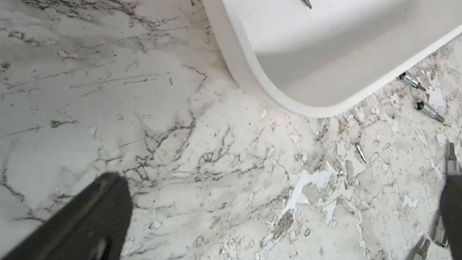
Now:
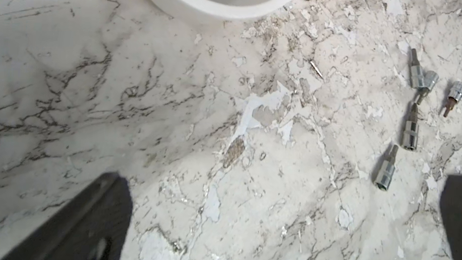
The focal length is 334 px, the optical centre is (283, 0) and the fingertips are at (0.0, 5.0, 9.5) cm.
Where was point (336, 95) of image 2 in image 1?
[377, 180]
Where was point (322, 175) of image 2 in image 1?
out of view
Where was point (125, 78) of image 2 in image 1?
[203, 144]
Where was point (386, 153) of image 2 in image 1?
[418, 246]
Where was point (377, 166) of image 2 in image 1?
[408, 258]
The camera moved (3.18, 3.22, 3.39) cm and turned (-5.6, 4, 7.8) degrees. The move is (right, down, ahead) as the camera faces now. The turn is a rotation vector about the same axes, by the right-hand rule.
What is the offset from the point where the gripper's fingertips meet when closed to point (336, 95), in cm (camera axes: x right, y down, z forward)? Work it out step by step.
Match in image 1: (377, 180)
Lens distortion: small, but non-square pixels can throw off triangulation
Depth by eye ≈ 25.4 cm
Right of the camera ≈ 4.1 cm
Down from the camera ≈ 6.7 cm
From the fingertips = (right, down, depth) - fingertips = (4.1, 6.7, 25.4) - (0.0, 5.0, 9.5) = (4.1, 1.7, 15.9) cm
Would the fingertips close on that exact spot? no
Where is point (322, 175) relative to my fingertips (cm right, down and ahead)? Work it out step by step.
Match in image 1: out of view, so can't triangulate
Depth by eye ≈ 23.1 cm
Right of the camera ≈ 2.7 cm
Down from the camera ≈ 11.3 cm
From the fingertips = (right, down, depth) - fingertips = (2.7, 11.3, 23.1) - (0.0, 5.0, 9.5) = (2.7, 6.3, 13.6) cm
Would the fingertips close on that exact spot? no
